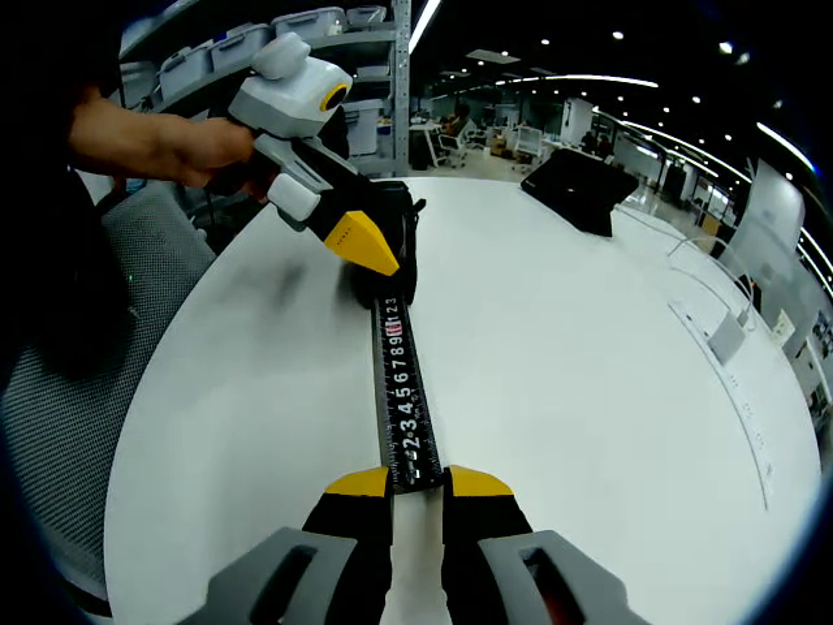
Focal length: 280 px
Input: To grasp the black tape measure at (406, 435), what opening width is needed?
Output: 25 millimeters.
Input: Please report the distance between the lens and the black tape measure at (406, 435).
Output: 122 millimeters.
